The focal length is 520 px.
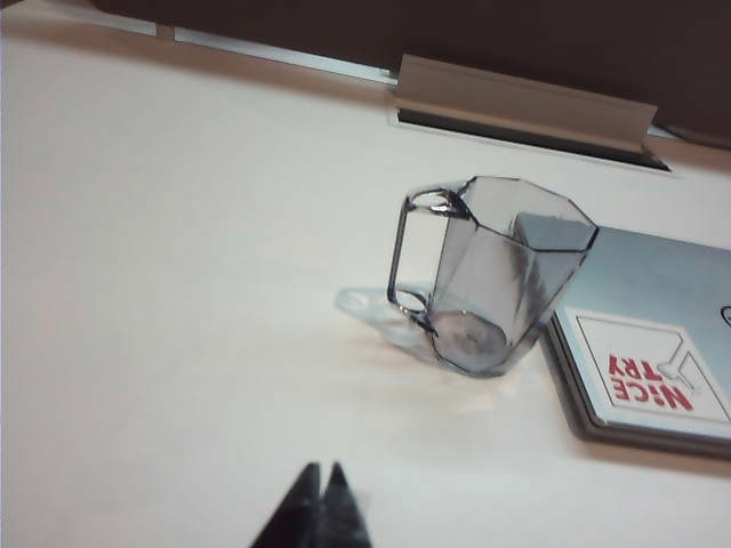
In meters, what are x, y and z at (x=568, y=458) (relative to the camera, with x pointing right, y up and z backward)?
(0.107, -0.101, -0.289)

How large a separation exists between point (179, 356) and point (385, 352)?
121 millimetres

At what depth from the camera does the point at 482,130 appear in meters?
0.678

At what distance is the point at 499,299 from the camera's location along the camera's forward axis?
0.284 meters

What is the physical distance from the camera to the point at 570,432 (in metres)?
0.304

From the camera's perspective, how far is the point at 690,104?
75.6cm

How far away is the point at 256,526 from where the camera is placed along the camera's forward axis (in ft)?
0.745

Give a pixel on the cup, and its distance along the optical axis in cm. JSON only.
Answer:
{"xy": [490, 281], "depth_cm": 27.9}

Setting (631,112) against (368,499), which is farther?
(631,112)

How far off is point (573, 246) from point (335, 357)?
15.4 centimetres

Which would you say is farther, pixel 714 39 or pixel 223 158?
pixel 714 39

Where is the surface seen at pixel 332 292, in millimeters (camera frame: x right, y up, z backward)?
(-30, -12, -360)

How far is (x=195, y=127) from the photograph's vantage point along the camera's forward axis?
518mm

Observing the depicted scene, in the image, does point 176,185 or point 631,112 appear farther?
point 631,112

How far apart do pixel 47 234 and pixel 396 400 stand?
0.258 metres

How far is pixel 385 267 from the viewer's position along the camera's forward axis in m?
0.396

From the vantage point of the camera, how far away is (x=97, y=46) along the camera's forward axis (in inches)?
25.12

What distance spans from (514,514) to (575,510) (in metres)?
0.034
